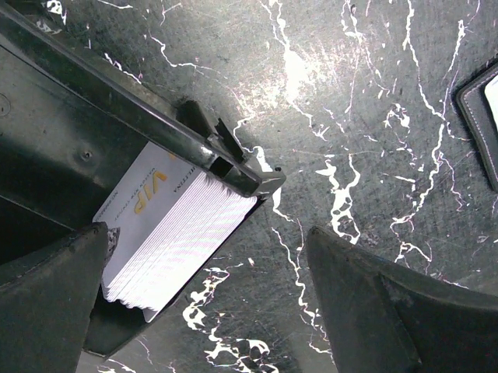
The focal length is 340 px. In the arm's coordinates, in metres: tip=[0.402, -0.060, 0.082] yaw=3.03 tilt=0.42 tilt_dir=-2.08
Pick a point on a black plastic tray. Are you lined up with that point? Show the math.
Black plastic tray: pixel (5, 132)
Spot straight below the gripper: (202, 218)
Gap right in the picture ~ -0.097 m
Gap up in the picture ~ 0.029 m
Picture right, in the arm's axes = (cos(yaw), sin(yaw)) = (cos(3.03), sin(3.03)) = (-0.994, 0.111)
Picture up, in the arm's axes = (-sin(yaw), cos(yaw)) = (-0.111, -0.994)
Move = gap right * picture right + gap up * picture up = -0.097 * (-0.994, 0.111) + 0.029 * (-0.111, -0.994) = (0.093, -0.040) m
Target = tip + move = (0.402, -0.060) + (0.093, -0.040) = (0.495, -0.100) m
Length of the move = sqrt(0.093**2 + (-0.040)**2) = 0.101 m
Lined up (within 0.02 m)? 0.101 >= 0.02, so no
